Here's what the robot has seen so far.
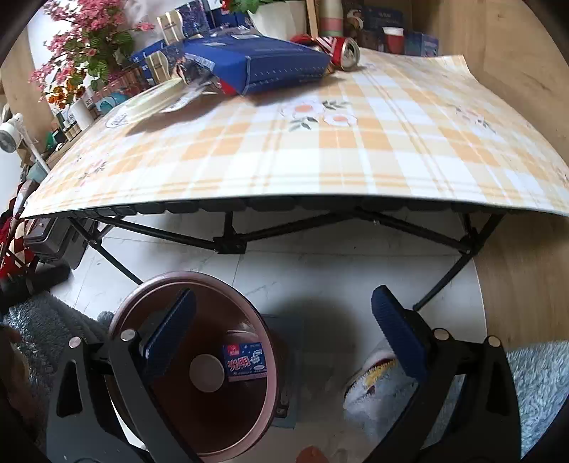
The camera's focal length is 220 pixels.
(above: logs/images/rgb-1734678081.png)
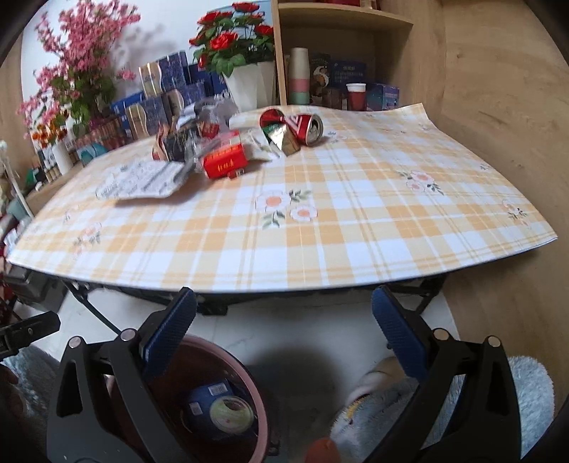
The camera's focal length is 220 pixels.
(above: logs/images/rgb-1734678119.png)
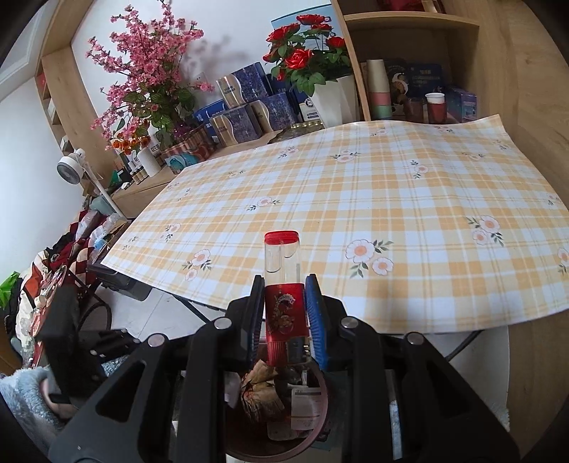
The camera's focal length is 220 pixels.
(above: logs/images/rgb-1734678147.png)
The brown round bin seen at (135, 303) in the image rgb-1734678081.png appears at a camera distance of two hundred fifty-five millimetres.
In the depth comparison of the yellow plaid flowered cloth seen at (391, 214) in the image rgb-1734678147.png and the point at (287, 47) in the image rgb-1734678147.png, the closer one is the yellow plaid flowered cloth seen at (391, 214) in the image rgb-1734678147.png.
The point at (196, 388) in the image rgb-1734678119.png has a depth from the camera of three hundred forty millimetres.
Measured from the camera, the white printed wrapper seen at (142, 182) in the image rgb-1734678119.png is two hundred fifty-six millimetres away.
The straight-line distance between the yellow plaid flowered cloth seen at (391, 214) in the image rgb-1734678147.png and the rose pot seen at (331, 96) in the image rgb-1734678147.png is four hundred fifty-three millimetres.
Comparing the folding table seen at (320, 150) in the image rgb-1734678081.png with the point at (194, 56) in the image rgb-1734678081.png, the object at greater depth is the point at (194, 56) in the image rgb-1734678081.png.
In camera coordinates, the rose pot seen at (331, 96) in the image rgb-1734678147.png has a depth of five hundred sixty millimetres.
